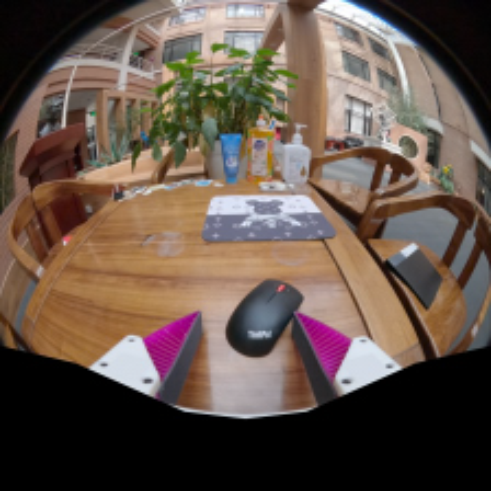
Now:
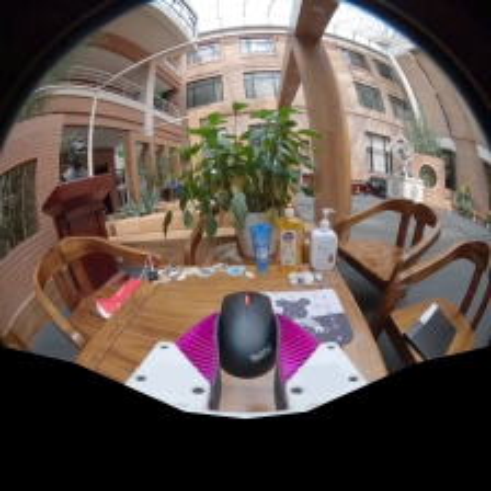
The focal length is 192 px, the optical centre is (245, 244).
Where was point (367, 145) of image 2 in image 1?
[346, 107]
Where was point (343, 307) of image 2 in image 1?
[319, 209]
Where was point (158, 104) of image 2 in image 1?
[134, 61]
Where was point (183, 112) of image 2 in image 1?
[157, 67]
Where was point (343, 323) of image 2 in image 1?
[321, 221]
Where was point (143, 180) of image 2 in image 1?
[113, 134]
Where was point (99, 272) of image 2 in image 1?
[69, 223]
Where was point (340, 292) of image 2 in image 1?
[315, 199]
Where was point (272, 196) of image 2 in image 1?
[244, 125]
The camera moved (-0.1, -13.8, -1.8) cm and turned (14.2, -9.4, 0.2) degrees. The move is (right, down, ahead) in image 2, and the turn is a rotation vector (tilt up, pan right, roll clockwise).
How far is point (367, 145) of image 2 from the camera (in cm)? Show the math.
Same point in image 1: (346, 107)
Lens distortion: too large to triangulate
Estimated depth ≈ 519.4 cm
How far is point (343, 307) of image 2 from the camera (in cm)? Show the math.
Same point in image 1: (319, 209)
Lens distortion: too large to triangulate
Estimated depth ≈ 42.3 cm
